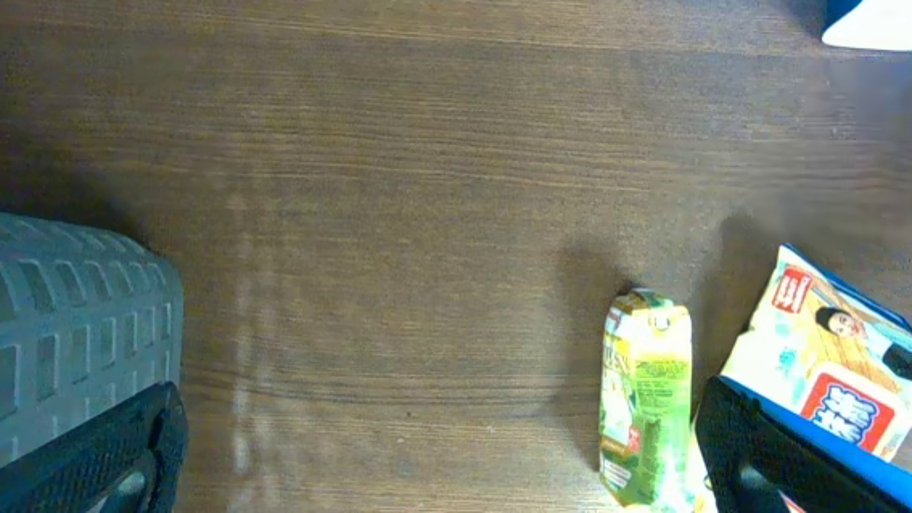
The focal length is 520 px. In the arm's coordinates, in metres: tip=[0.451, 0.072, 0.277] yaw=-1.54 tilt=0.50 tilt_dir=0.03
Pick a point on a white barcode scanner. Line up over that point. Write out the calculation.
White barcode scanner: at (891, 13)
Spot straight below the gripper: (443, 288)
Gap right in the picture: about 0.299 m
Gap up in the picture: about 0.191 m
Picture right, in the arm's axes = (cos(yaw), sin(yaw)) = (cos(-1.54), sin(-1.54)) = (0.031, -1.000)
Picture up, in the arm's axes = (-sin(yaw), cos(yaw)) = (1.000, 0.031)
Move = gap right * picture right + gap up * picture up = 0.299 * (0.031, -1.000) + 0.191 * (1.000, 0.031) = (0.200, -0.293) m
Goal = tip + move = (0.451, 0.072) + (0.200, -0.293) = (0.651, -0.221) m
Distance to move = sqrt(0.200^2 + (-0.293)^2) = 0.355 m
Lined up already (within 0.02 m)? 0.355 >= 0.02, so no
